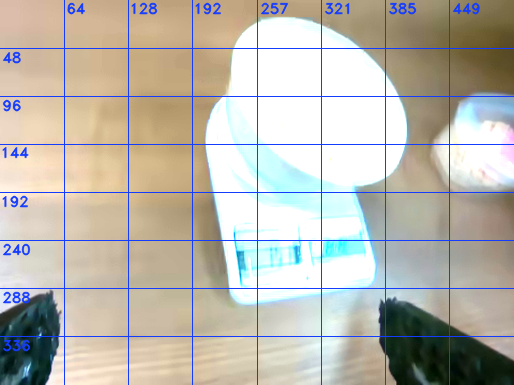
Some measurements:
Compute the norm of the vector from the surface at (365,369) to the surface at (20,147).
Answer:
Roughly 0.359 m.
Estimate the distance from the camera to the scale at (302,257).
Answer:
Roughly 0.322 m.
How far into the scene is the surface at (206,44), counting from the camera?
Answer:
Roughly 0.424 m.
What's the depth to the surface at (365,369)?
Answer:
Roughly 0.316 m.
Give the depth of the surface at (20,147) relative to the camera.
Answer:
Roughly 0.279 m.
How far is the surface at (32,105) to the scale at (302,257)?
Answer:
Roughly 0.283 m.
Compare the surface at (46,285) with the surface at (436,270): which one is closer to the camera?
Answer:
The surface at (46,285).
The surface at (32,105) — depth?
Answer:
Roughly 0.299 m.
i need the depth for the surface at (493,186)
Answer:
Roughly 0.464 m.
